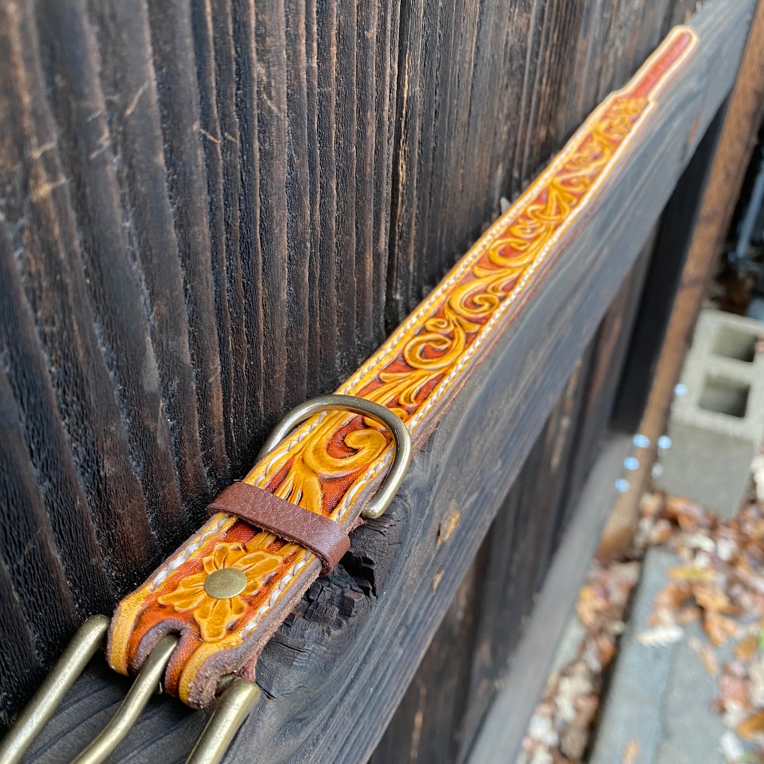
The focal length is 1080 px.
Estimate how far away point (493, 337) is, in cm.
40.9
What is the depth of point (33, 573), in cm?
27.4
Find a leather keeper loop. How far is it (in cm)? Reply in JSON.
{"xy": [285, 522], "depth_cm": 31.9}
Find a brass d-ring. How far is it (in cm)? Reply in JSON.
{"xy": [363, 410], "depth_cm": 35.0}
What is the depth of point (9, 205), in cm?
24.1
